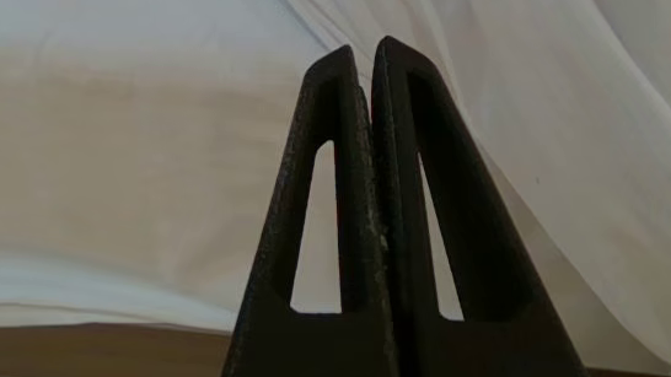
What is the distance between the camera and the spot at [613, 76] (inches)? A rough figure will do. 11 inches
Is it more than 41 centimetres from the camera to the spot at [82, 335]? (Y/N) Y
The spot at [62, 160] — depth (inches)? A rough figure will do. 19 inches
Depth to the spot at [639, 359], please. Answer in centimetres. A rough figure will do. 51 centimetres
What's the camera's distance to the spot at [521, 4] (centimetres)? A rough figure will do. 30 centimetres
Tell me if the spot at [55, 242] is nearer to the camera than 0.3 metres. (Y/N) N
